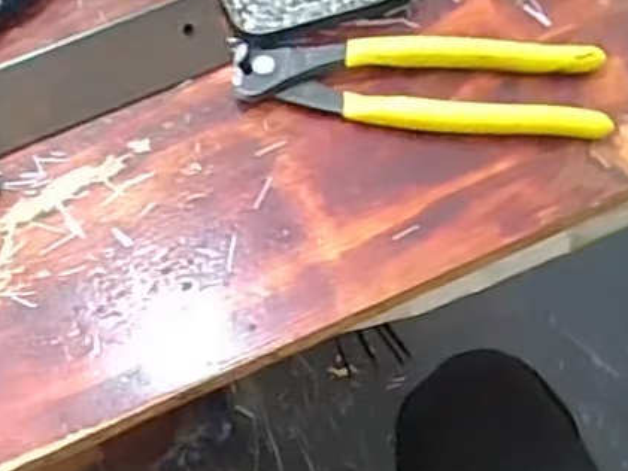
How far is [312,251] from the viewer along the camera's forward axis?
14.03 inches

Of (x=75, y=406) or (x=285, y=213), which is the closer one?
(x=75, y=406)

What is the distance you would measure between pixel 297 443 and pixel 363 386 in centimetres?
11.2

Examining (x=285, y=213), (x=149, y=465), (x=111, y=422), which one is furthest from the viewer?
(x=149, y=465)

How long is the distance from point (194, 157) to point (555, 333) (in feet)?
2.60

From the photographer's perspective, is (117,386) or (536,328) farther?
(536,328)

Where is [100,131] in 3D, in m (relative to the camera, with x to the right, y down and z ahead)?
(-0.097, -0.047, 0.382)

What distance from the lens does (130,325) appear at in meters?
0.34

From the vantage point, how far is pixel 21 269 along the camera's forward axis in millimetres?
350

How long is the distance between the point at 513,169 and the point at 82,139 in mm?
193

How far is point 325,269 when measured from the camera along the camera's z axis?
35.3 cm

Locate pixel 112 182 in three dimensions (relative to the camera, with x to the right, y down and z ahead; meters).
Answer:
(-0.089, -0.023, 0.370)

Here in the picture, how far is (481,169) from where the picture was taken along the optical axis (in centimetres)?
37.7

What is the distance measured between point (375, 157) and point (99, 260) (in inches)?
5.09

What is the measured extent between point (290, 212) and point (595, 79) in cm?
15.7

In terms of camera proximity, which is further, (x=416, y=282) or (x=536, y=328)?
(x=536, y=328)

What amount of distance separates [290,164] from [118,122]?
0.08 meters

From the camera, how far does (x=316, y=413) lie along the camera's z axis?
1035 mm

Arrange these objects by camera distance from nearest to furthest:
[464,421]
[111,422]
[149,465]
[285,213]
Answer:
1. [111,422]
2. [285,213]
3. [464,421]
4. [149,465]

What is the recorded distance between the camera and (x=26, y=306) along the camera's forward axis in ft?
1.12

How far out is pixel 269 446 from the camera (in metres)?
1.01

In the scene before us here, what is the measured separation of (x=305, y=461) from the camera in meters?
1.01

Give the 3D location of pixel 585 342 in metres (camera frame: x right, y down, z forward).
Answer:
(0.337, 0.133, 1.059)
